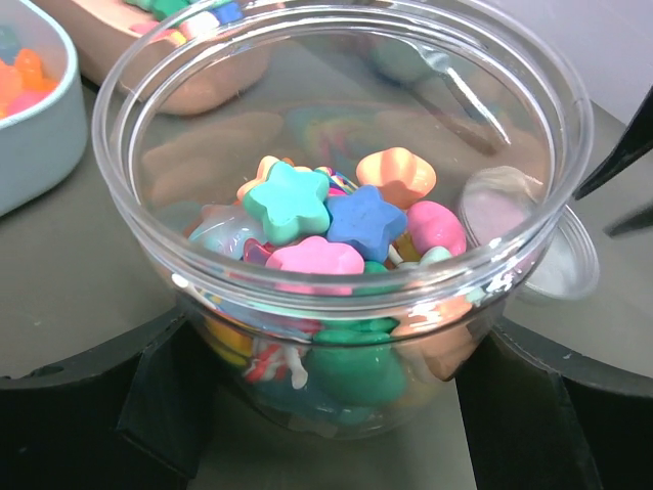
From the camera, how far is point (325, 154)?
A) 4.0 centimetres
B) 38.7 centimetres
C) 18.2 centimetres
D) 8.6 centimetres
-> C
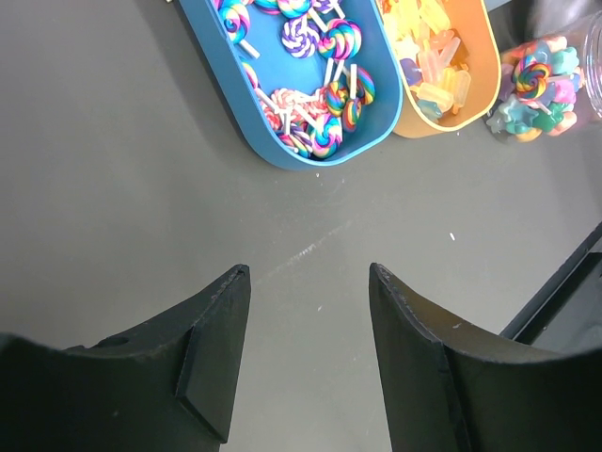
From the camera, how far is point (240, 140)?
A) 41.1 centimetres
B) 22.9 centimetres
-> B
